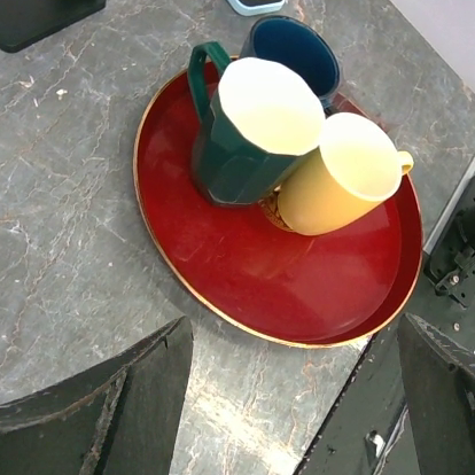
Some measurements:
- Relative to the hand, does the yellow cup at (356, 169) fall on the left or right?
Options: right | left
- right
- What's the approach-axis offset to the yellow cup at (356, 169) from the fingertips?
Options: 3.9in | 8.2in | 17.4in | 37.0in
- 8.2in
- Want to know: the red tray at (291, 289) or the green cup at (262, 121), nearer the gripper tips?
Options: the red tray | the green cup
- the green cup
